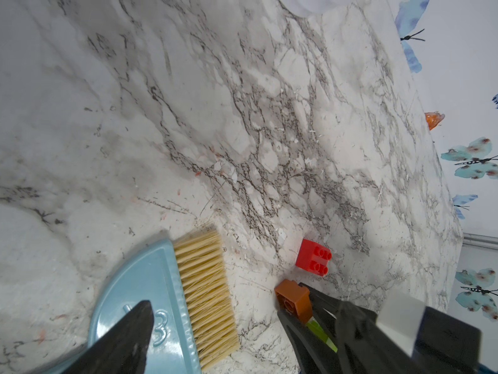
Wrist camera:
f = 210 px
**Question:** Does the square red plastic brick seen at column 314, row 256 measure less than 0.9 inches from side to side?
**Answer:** no

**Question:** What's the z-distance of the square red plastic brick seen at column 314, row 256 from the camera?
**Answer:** Around 237 millimeters.

